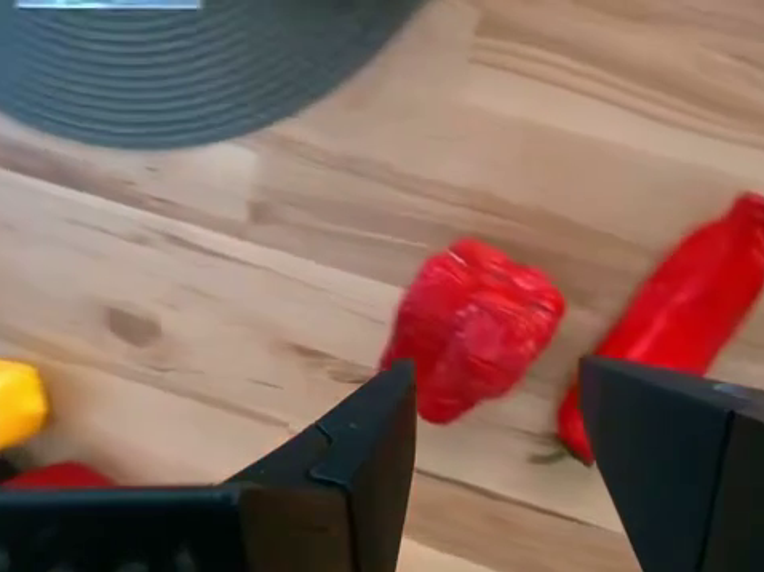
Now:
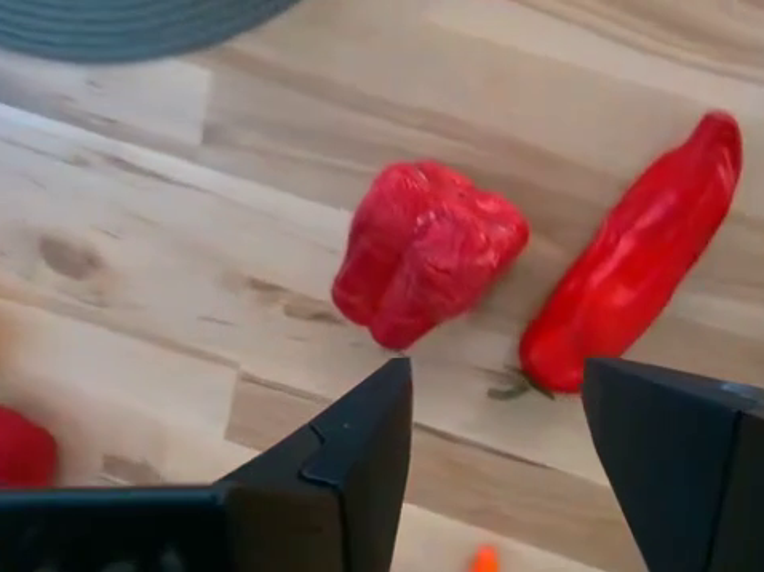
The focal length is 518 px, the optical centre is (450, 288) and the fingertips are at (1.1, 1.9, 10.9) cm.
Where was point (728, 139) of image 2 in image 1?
[761, 220]
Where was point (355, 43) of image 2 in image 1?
[395, 125]
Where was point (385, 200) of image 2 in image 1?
[430, 292]
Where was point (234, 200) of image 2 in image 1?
[283, 274]
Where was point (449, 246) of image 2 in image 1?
[491, 339]
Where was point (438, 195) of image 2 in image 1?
[480, 287]
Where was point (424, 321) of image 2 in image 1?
[466, 402]
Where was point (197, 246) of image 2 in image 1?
[249, 317]
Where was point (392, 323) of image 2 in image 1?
[436, 402]
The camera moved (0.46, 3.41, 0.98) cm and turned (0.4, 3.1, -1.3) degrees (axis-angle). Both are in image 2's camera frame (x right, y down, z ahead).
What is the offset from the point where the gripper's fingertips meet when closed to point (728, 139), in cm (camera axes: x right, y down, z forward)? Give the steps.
In image 1: (761, 220)
Lens distortion: small
With the camera's turn undone = (761, 220) rotated by (-0.4, -3.1, 1.3) degrees = (725, 232)
Shift in y = 232 - 139 = 93 px
Pixels from centre = 232 - 288 = -56 px
Depth = (focal length * move down - pixels from centre * move ahead) / shift = (518 * 3.41 - (-56) * 0.98) / 93 = (1766.38 - (-54.88)) / 93 = 1821.26 / 93 = 19.6 cm
Right of the camera = (x - centre x) * depth / focal length = (728 - 450) * 19.6 / 518 = 10.5 cm
Down from the camera = (y - centre y) * depth / focal length = (139 - 288) * 19.6 / 518 = -5.6 cm
Offset = (right, down, depth) - fingertips = (10.5, -5.6, 19.6) - (1.1, 1.9, 10.9) = (9.4, -7.5, 8.7) cm
Between the fingers? no
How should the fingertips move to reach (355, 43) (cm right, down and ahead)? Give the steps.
In image 1: (395, 125)
Lens distortion: small
With the camera's turn undone = (395, 125) rotated by (-0.4, -3.1, 1.3) degrees = (370, 126)
Shift in y = 126 - 43 = 83 px
Pixels from centre = 126 - 288 = -162 px
Depth = (focal length * move down - pixels from centre * move ahead) / shift = (518 * 3.41 - (-162) * 0.98) / 83 = (1766.38 - (-158.76)) / 83 = 1925.14 / 83 = 23.2 cm
Right of the camera = (x - centre x) * depth / focal length = (355 - 450) * 23.2 / 518 = -4.3 cm
Down from the camera = (y - centre y) * depth / focal length = (43 - 288) * 23.2 / 518 = -11.0 cm
Offset = (right, down, depth) - fingertips = (-4.3, -11.0, 23.2) - (1.1, 1.9, 10.9) = (-5.4, -12.9, 12.3) cm
Between the fingers? no
